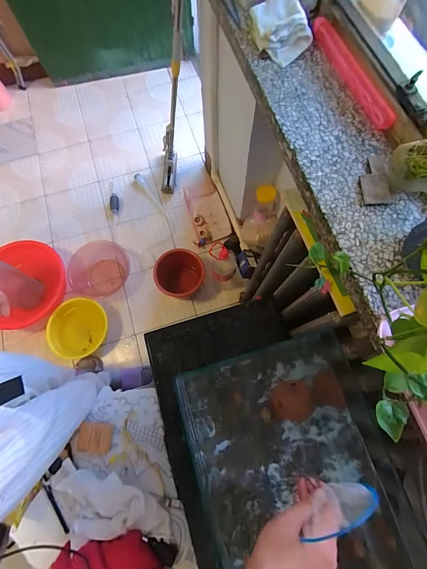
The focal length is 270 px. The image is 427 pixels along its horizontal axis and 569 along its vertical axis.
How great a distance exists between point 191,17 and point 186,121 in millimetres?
513

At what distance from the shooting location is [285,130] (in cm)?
48.8

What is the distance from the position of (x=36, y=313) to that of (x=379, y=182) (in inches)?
53.35

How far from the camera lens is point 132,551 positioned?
22.40 inches

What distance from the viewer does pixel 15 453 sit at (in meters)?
0.448

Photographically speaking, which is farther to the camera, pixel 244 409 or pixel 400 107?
pixel 244 409

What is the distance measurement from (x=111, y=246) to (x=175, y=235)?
1.020ft

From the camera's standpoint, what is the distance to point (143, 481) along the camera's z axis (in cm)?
62.5

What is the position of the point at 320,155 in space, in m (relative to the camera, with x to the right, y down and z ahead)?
(0.184, -0.223, 0.470)

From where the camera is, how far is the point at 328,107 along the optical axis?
1.642 ft

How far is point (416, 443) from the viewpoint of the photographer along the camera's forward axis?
44.3 centimetres

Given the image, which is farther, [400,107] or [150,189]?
[150,189]

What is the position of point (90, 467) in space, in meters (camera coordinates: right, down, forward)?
(-0.292, 0.435, 0.649)

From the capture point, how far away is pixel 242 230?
1174 mm

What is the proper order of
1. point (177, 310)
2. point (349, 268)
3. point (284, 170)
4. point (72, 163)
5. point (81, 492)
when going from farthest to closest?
point (72, 163) > point (177, 310) > point (284, 170) > point (81, 492) > point (349, 268)

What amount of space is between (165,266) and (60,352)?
599mm

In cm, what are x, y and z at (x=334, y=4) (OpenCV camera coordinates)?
(22.3, -51.8, 50.4)

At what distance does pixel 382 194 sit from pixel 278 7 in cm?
42.1

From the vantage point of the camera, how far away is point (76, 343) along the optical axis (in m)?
1.204

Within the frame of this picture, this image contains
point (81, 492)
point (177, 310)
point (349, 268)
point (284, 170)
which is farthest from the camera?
point (177, 310)

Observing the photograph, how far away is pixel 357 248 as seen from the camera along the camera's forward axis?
0.419 meters

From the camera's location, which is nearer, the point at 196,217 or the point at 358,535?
the point at 358,535

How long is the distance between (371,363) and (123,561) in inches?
25.53
